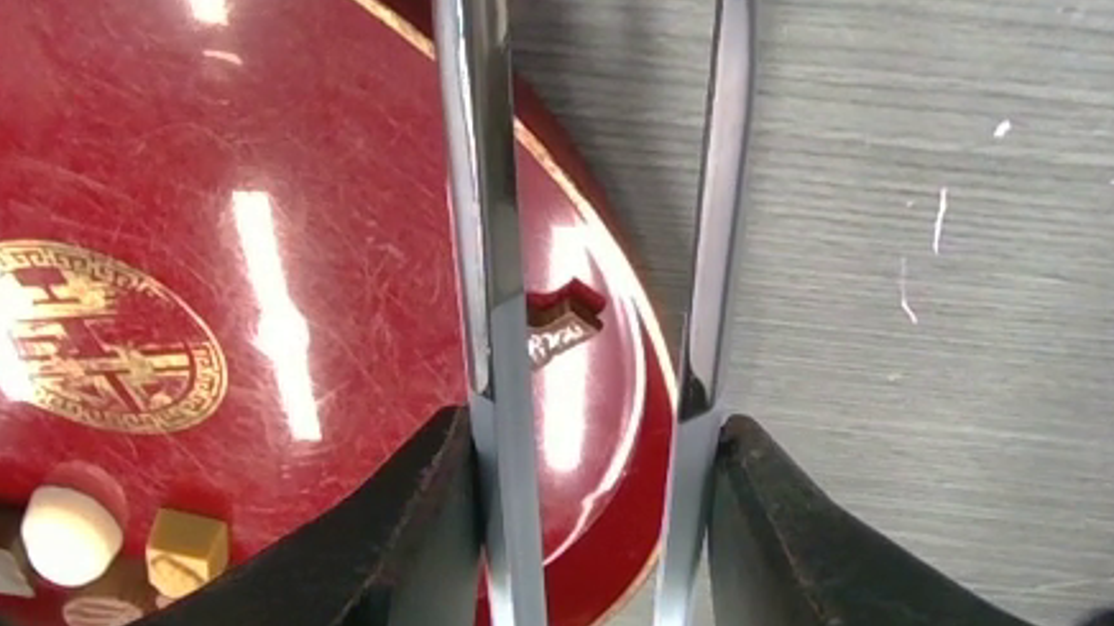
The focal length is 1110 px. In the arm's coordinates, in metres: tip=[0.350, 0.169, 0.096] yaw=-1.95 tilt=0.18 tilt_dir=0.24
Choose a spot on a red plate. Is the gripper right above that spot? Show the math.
Red plate: pixel (80, 208)
Where the gripper would land: (641, 90)
Gap right in the picture ≈ -0.126 m
Gap up in the picture ≈ -0.036 m
Picture right, in the arm's axes = (cos(yaw), sin(yaw)) = (cos(-1.95), sin(-1.95)) = (-0.370, -0.929)
Picture up, in the arm's axes = (-sin(yaw), cos(yaw)) = (0.929, -0.370)
Move = gap right × picture right + gap up × picture up = -0.126 × (-0.370, -0.929) + (-0.036) × (0.929, -0.370) = (0.013, 0.130) m
Goal = tip + move = (0.350, 0.169) + (0.013, 0.130) = (0.363, 0.299) m
Length of the move = √(0.013² + 0.130²) = 0.131 m
Lined up (within 0.02 m)? 0.131 ≥ 0.02, so no
